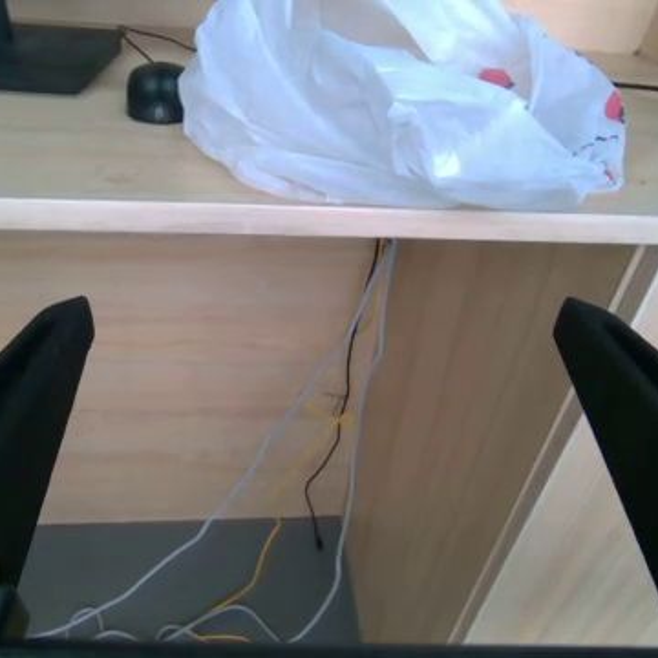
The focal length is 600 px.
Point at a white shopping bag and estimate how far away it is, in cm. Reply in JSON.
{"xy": [413, 103], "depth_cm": 28.7}
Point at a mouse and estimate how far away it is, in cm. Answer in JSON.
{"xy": [152, 84], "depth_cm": 43.1}
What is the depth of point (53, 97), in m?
0.457
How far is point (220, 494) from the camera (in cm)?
112.0
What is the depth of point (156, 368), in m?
0.932
